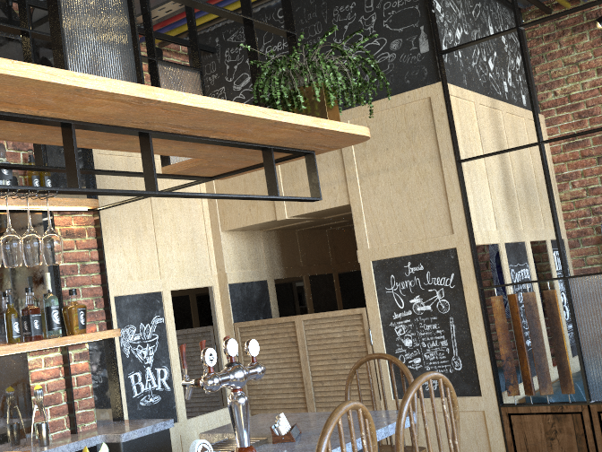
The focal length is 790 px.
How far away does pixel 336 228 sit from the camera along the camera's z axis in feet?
20.2

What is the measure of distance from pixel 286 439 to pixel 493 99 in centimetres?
276

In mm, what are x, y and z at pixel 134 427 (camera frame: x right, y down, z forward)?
(-826, 1004, 3891)

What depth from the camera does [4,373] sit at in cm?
364

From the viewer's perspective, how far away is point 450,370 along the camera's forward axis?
4.28 m

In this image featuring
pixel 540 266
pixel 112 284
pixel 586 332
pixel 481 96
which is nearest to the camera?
pixel 586 332

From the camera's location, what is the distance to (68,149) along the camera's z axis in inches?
92.6

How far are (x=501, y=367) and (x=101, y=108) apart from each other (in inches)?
110

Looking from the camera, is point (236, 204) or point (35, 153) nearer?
point (35, 153)

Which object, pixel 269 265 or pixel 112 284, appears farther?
pixel 269 265

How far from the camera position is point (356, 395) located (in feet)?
15.0

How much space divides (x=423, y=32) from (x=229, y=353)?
2.32 metres

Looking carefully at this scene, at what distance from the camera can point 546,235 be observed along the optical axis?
533 centimetres

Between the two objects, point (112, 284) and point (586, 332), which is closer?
point (586, 332)

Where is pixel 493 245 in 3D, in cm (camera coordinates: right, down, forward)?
(105, 10, 450)

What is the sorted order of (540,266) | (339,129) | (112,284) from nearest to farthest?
1. (339,129)
2. (112,284)
3. (540,266)

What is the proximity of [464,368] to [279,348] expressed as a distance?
3.80ft

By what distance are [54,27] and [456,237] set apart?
2.53m

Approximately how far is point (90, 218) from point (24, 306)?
68 cm

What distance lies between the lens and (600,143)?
5579 mm

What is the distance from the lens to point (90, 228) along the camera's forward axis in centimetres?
426

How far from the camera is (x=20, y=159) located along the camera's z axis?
393 centimetres

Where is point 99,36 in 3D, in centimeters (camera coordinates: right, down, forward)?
(-66, -63, 254)
